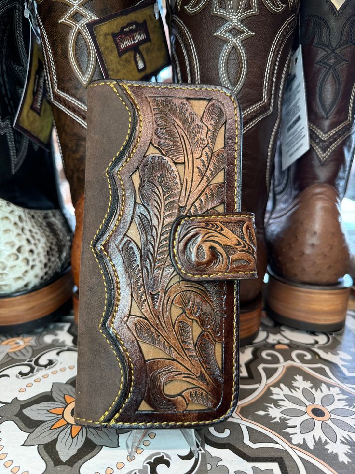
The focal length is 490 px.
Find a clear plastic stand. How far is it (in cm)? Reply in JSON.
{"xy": [141, 433], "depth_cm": 28.4}
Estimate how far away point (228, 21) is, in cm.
32.1
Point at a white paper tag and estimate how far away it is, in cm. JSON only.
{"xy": [294, 114], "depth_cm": 39.3}
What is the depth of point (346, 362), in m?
0.359
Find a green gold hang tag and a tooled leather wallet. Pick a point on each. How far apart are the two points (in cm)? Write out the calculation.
Green gold hang tag: at (35, 101), depth ≈ 37.9 cm
Tooled leather wallet: at (161, 256), depth ≈ 27.4 cm
Gap across the image ≈ 15.4 cm
Depth gap = 37.9 − 27.4 = 10.5 cm
Total distance = √(gap across the image² + depth gap²) = √(15.4² + 10.5²) = 18.6 cm
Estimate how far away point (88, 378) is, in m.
0.271
